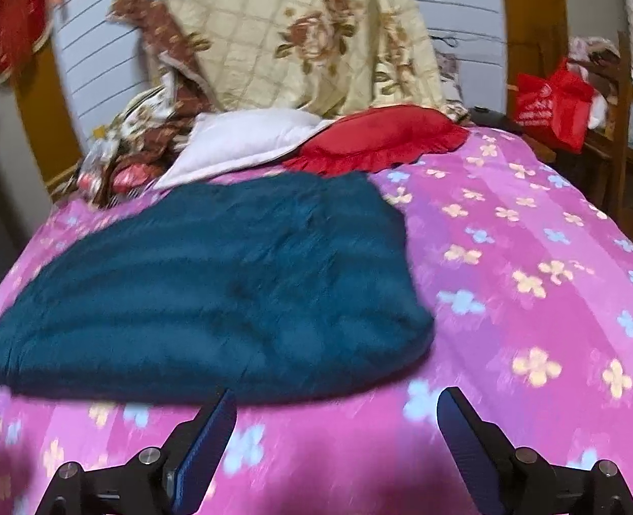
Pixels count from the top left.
**Question:** Where in the image can you see the red frilled cushion?
**Answer:** [380, 142]

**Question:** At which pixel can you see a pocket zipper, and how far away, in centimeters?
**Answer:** pocket zipper not visible

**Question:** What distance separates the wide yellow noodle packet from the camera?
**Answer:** not in view

**Question:** Depth of the spot at pixel [559, 499] from the viewer?
**Answer:** 4.1 centimetres

